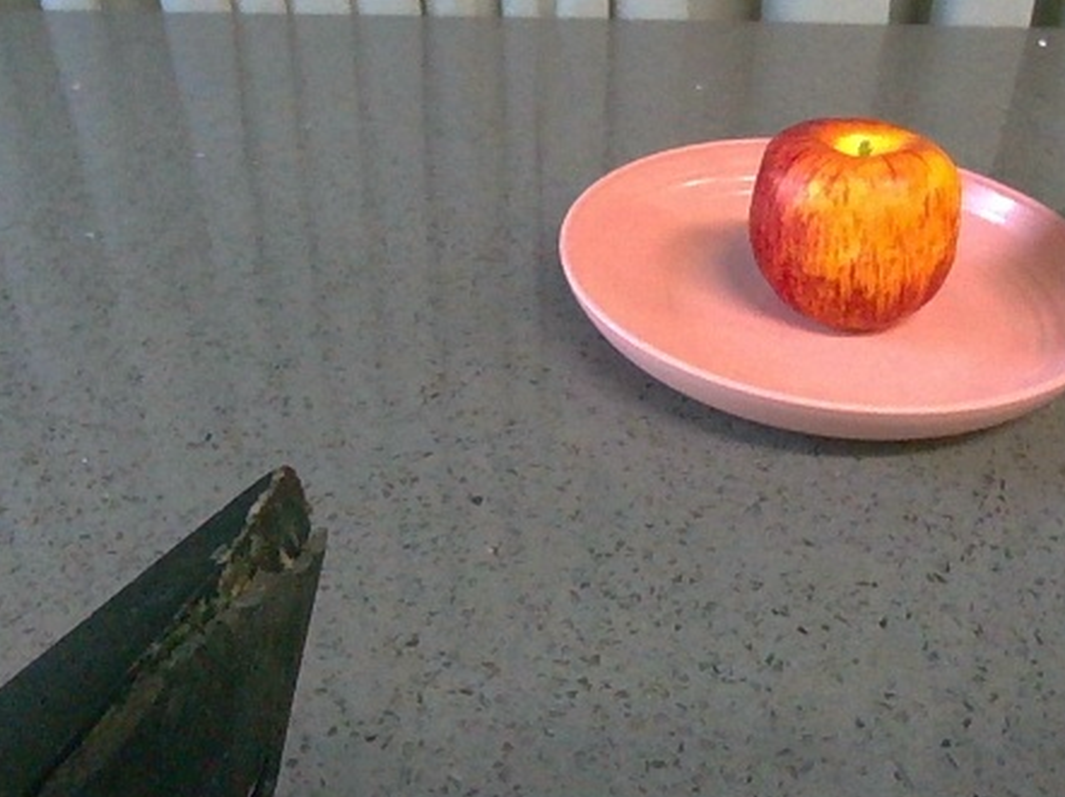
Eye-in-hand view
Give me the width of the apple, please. 2.7in
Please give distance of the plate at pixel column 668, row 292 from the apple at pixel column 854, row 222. 3.2in
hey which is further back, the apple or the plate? the plate
